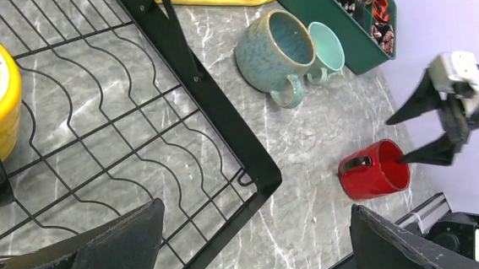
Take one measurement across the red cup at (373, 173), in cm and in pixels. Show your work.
Actual span ≈ 8.0 cm
Endpoints: (363, 149), (383, 195)
Apparent span = √((383 − 363)² + (195 − 149)²) = 50 px
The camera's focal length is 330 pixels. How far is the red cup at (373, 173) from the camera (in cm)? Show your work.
Distance = focal length × actual span ÷ apparent span = 330 × 8.0 ÷ 50 = 52.8 cm
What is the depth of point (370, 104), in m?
0.725
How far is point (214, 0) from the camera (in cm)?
49.8
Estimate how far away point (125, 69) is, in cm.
38.4
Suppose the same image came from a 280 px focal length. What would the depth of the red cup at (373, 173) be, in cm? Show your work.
Distance = focal length × actual span ÷ apparent span = 280 × 8.0 ÷ 50 = 44.8 cm
